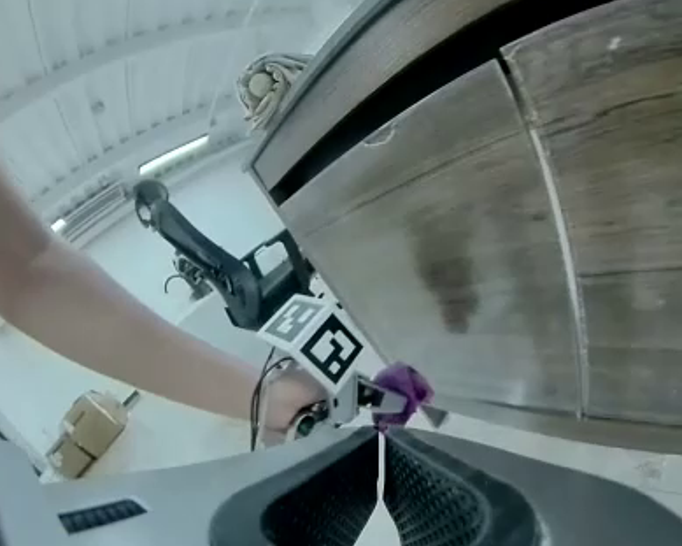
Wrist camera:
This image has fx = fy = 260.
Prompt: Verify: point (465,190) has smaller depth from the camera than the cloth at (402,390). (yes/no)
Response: yes

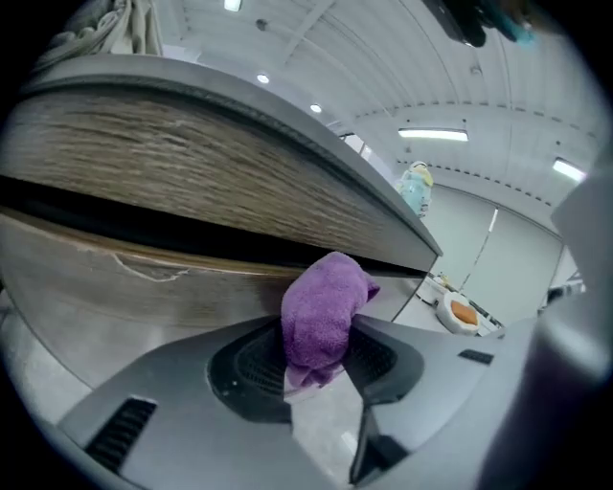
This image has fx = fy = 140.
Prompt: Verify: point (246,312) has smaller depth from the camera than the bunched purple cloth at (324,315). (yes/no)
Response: no

